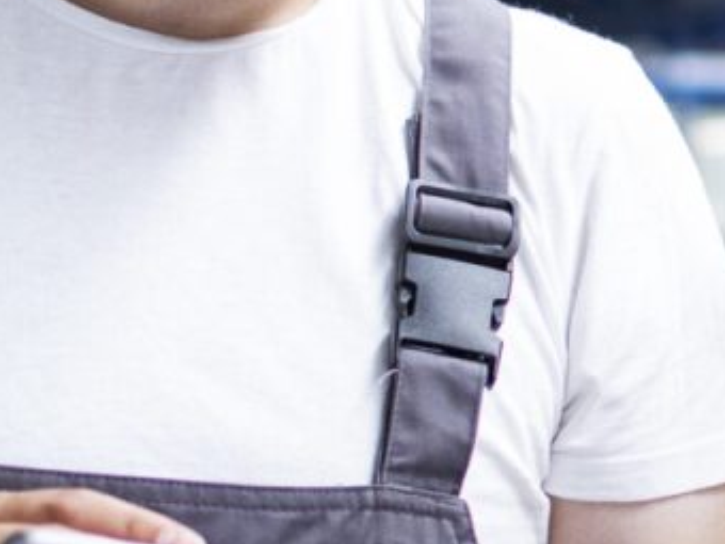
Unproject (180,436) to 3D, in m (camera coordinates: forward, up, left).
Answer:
(1.51, -0.09, 0.09)

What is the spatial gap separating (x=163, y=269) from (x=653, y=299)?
0.91 ft

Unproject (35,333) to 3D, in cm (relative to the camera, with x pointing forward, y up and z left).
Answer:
(152, -3, 17)

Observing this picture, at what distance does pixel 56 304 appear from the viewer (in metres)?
1.52

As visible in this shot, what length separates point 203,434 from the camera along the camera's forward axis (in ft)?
4.96

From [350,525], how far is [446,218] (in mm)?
178

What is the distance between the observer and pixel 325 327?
1546 mm

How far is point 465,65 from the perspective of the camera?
159 cm

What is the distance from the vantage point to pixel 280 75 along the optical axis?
1593 millimetres

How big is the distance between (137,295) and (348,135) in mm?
154

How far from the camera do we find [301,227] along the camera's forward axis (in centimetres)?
157

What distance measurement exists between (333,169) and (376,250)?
0.05 meters

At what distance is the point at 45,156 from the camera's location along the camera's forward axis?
1.56 metres

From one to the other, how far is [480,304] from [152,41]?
0.78ft

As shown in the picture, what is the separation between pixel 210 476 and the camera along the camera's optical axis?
1506 mm

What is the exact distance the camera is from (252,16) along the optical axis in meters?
1.60

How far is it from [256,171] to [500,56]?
0.16 metres

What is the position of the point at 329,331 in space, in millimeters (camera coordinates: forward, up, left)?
(1546, -33, 16)
